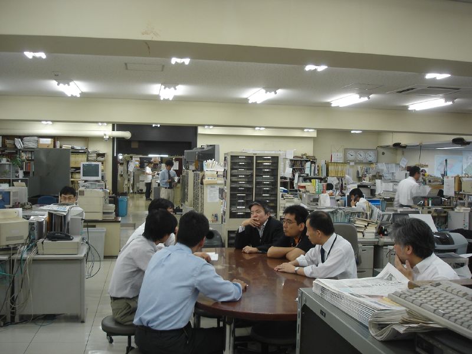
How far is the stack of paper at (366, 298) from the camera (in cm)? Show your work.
Edge pixels: (320, 296), (406, 278)
Actual span ≈ 28.4 cm
Span in pixels = √((406 - 320)² + (296 - 278)²) = 88 px
Focal length ≈ 380 px
Depth = focal length × actual span / span in pixels = 380 × 28.4 / 88 = 122.6 cm
